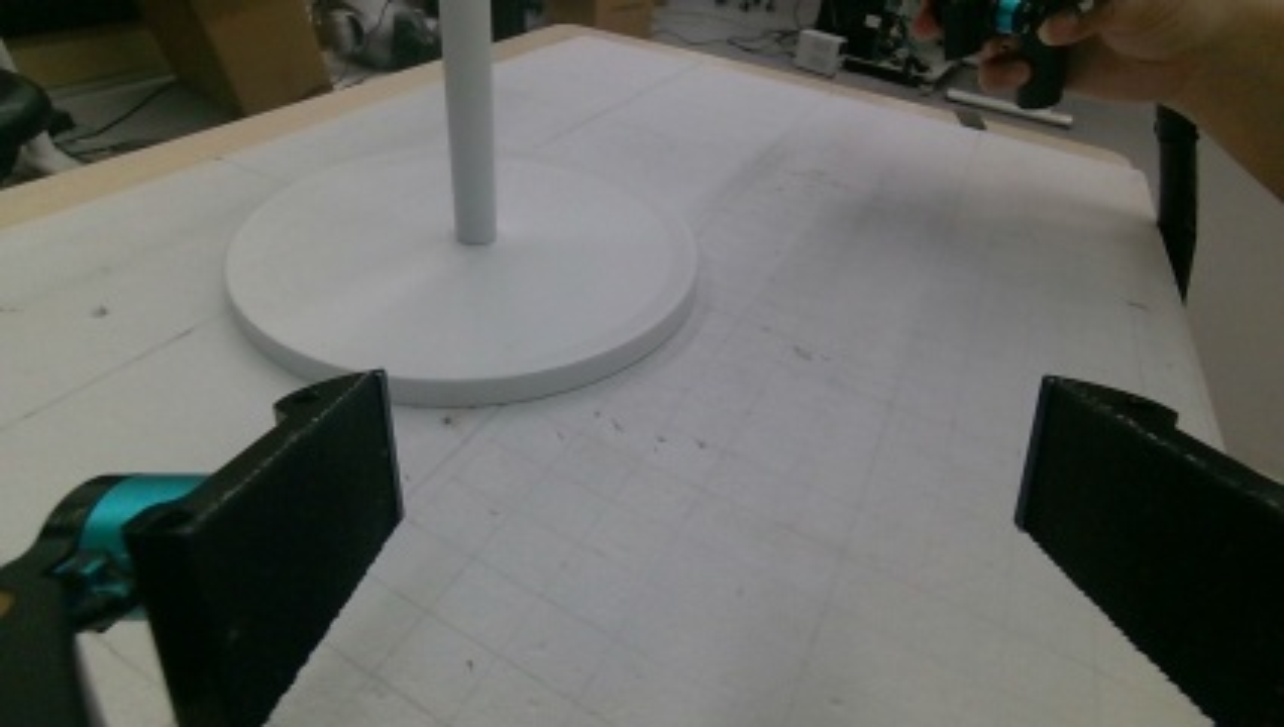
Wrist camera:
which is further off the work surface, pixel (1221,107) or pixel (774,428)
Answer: pixel (1221,107)
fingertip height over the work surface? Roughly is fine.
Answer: 3 inches
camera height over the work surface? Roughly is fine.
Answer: 6 inches
